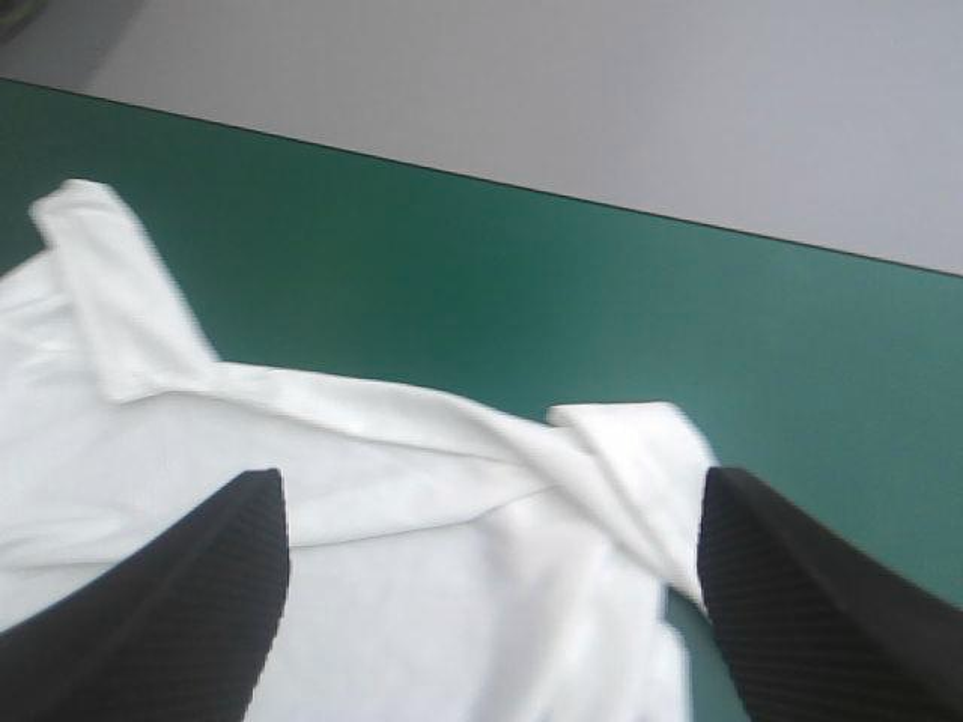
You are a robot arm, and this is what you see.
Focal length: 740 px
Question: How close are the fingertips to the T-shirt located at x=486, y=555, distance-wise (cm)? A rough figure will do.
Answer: 28

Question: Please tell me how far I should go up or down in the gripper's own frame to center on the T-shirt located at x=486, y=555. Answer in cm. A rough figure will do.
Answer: 18 down

